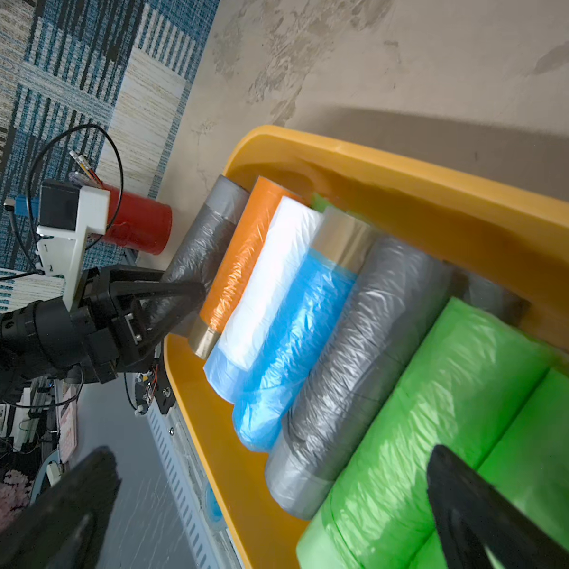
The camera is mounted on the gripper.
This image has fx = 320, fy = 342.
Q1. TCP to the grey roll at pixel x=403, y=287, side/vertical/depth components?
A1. Right: 6.1 centimetres; up: 2.0 centimetres; forward: 7.0 centimetres.

